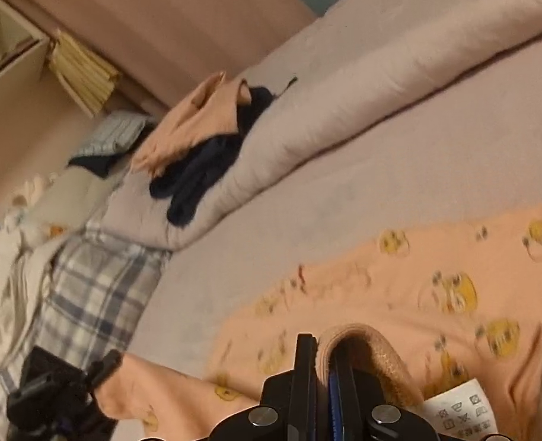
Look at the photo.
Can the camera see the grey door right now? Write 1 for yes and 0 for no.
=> 0
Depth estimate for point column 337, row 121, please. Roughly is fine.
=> approx. 17in
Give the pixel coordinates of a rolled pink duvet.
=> column 466, row 22
